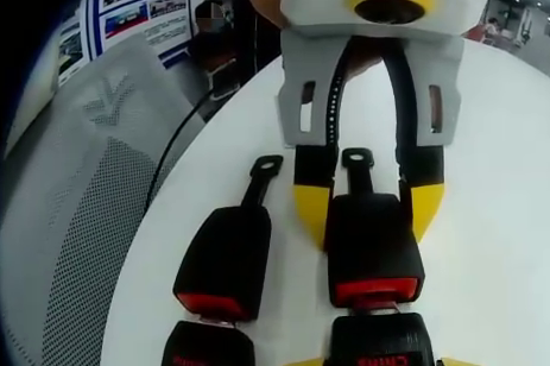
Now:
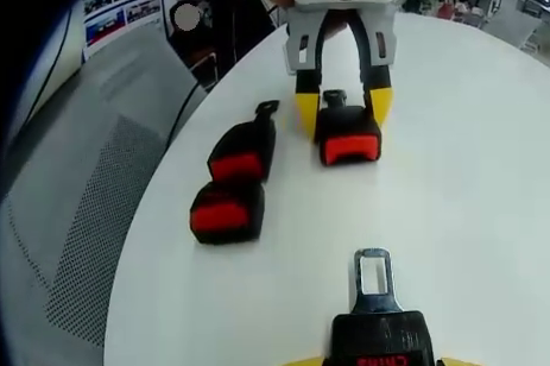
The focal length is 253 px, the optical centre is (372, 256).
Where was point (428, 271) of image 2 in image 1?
out of view
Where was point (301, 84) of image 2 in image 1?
[301, 169]
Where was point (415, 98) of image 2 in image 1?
[465, 165]
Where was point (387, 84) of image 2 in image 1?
[439, 179]
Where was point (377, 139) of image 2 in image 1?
[420, 279]
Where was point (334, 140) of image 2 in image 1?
[356, 281]
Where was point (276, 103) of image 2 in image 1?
[279, 162]
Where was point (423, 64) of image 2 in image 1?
[470, 107]
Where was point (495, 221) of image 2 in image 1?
out of view
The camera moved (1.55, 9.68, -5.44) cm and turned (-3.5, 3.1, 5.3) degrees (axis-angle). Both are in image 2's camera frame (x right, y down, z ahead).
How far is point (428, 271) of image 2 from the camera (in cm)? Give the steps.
Match in image 1: out of view, so can't triangulate
Estimated depth ≈ 16.4 cm
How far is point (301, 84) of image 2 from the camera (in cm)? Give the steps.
Match in image 1: (301, 169)
Lens distortion: too large to triangulate
Estimated depth ≈ 17.4 cm
